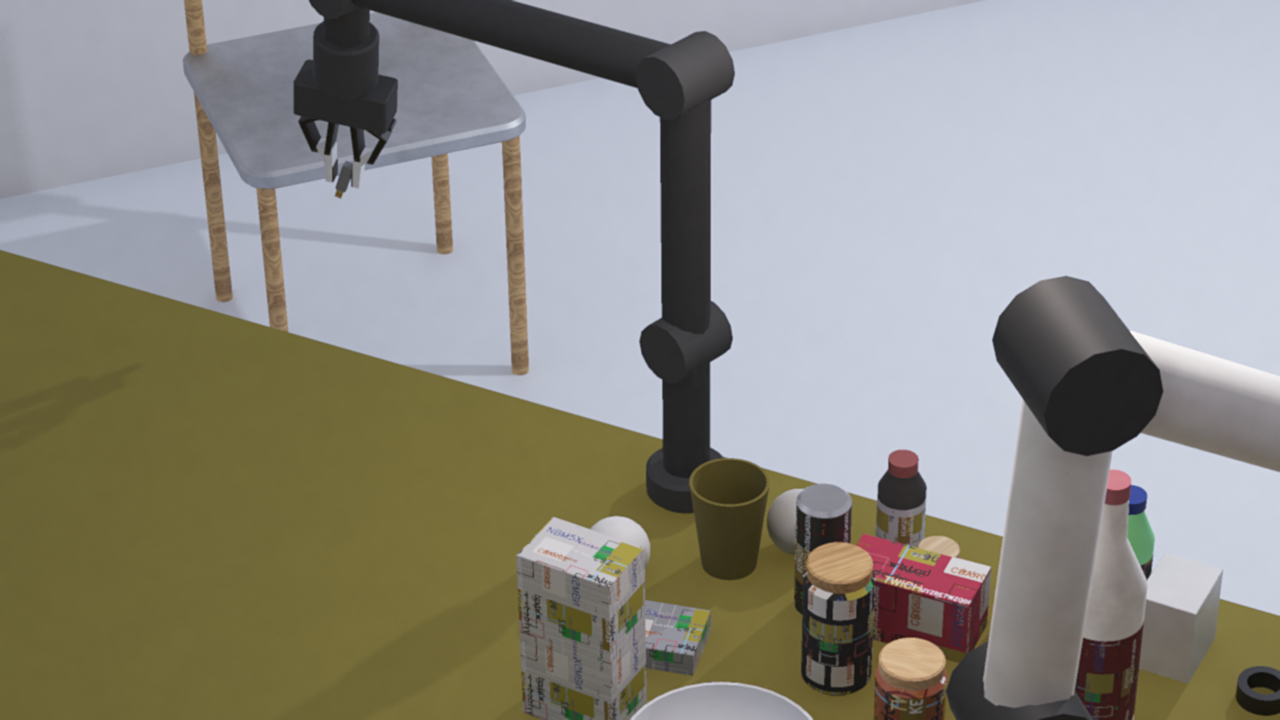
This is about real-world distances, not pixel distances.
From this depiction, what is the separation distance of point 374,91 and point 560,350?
5.475 ft

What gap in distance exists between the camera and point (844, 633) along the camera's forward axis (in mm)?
2867

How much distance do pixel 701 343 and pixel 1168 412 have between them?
2.358 ft

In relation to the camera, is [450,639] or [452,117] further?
[452,117]

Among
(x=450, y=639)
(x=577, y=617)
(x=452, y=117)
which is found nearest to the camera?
(x=577, y=617)

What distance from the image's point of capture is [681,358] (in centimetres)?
303.7

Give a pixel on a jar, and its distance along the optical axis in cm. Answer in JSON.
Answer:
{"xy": [837, 619], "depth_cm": 285.8}

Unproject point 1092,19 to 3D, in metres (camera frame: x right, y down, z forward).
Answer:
(0.850, -0.639, 5.810)

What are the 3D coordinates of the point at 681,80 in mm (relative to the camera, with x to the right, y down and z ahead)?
(38, -258, 2861)

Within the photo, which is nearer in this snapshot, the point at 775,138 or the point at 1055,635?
the point at 1055,635

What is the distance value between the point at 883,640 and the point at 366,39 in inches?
33.27

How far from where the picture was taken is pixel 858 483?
4.631m

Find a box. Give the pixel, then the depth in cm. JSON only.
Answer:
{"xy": [927, 596], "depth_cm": 292.6}

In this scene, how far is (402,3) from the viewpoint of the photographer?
3.123 meters

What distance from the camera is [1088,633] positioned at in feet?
9.013

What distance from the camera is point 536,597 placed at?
2812 millimetres

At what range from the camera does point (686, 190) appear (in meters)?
2.949

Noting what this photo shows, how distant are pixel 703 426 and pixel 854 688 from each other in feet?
1.135

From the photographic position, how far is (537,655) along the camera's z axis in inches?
112.27
